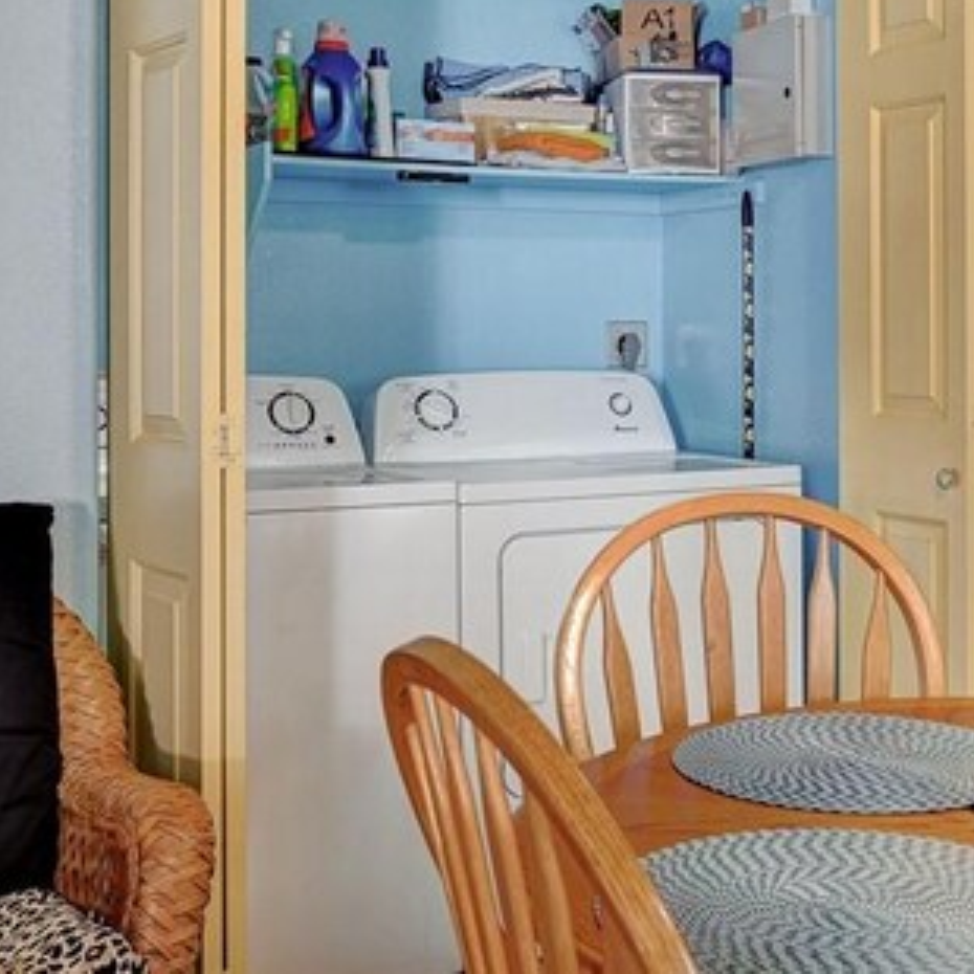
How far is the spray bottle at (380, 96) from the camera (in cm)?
348.4
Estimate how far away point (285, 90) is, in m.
3.361
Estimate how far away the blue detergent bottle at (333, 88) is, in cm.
342.0
